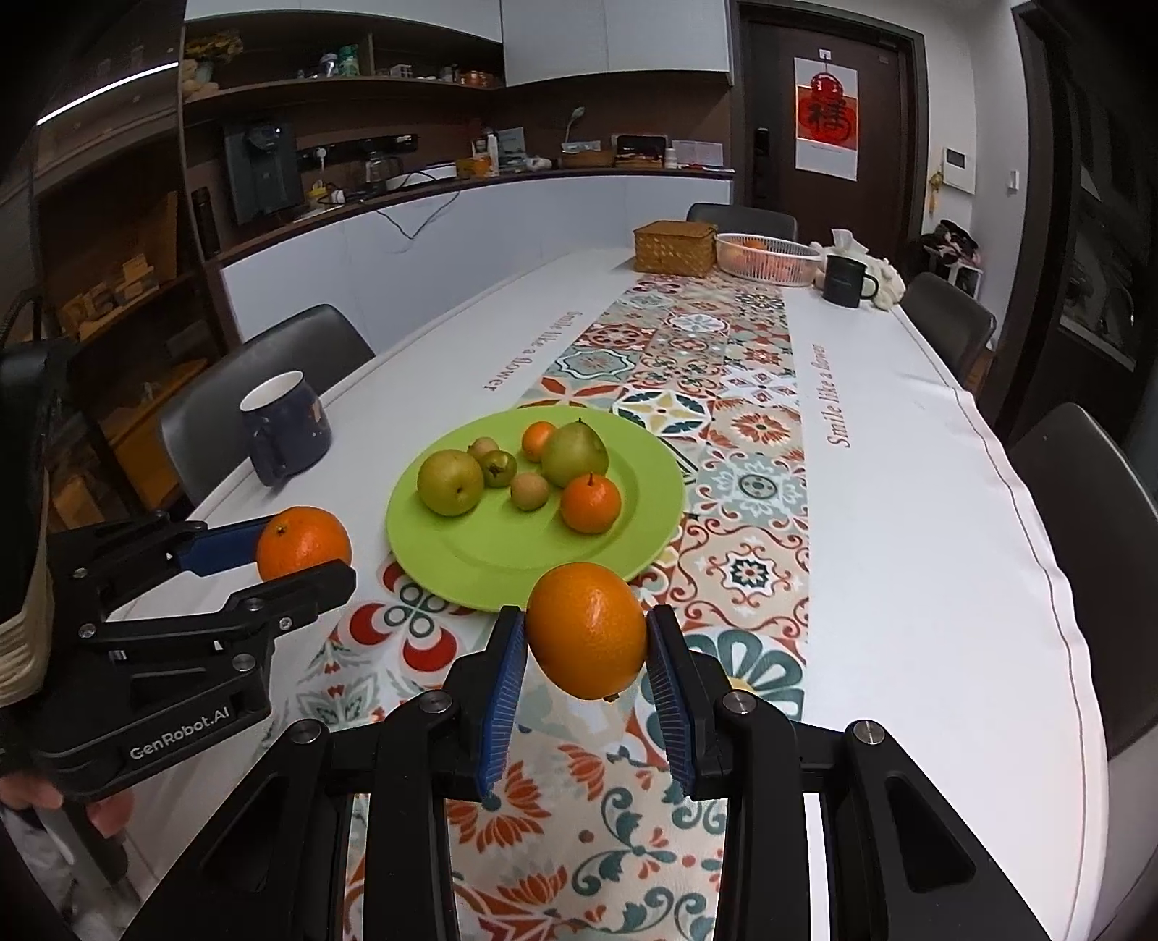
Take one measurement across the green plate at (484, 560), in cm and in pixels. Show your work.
Physical span: about 21.7 cm
Edges: (389, 540), (677, 466)
Apparent span = sqrt((677 - 389)^2 + (540 - 466)^2) = 297 px
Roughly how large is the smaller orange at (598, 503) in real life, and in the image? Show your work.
Physical span: about 4.0 cm
Edges: (560, 503), (621, 503)
Apparent span = 621 - 560 = 61 px
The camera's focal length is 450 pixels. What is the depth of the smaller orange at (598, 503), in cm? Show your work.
Distance from the camera = focal length * physical span / apparent span = 450 * 4.0 / 61 = 29.5 cm
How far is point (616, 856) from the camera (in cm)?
15.7
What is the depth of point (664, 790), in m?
0.181
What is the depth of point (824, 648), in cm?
23.1
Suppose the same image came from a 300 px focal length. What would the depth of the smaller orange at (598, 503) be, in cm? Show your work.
Distance from the camera = focal length * physical span / apparent span = 300 * 4.0 / 61 = 19.7 cm
